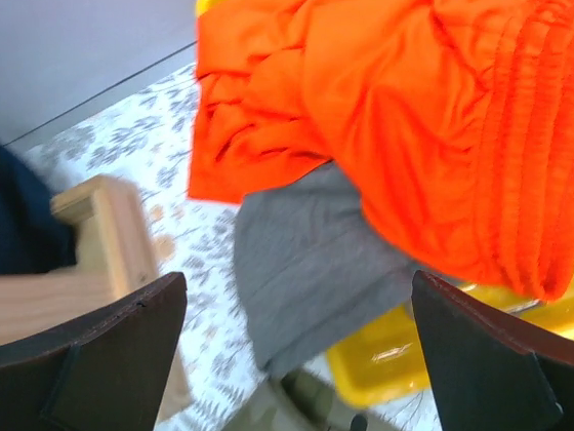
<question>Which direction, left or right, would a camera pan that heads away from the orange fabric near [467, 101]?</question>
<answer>left</answer>
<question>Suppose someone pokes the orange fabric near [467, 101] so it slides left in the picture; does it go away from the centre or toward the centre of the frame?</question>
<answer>toward the centre</answer>
